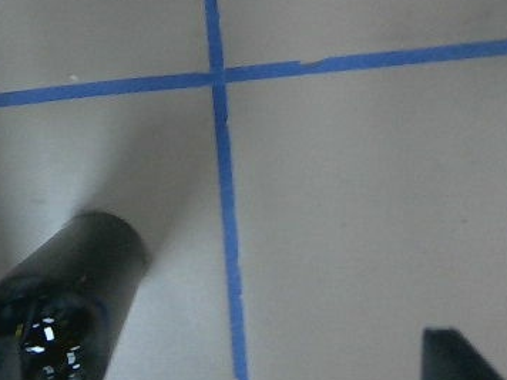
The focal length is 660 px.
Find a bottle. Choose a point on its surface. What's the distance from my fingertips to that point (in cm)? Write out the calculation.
Where the fingertips would meet: pixel (216, 346), depth ≈ 16.0 cm
Bottle: pixel (64, 302), depth ≈ 31.4 cm
Ahead = object depth - fingertip depth = 31.4 - 16.0 = 15.4 cm
Right of the fingertips ≈ -6.2 cm
Down from the fingertips ≈ 3.7 cm
Straight-line distance = √(ahead² + right² + down²) = √(15.4² + (-6.2)² + 3.7²) = 17.0 cm
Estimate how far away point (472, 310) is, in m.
0.43
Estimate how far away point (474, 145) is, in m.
0.43
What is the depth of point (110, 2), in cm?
44.3
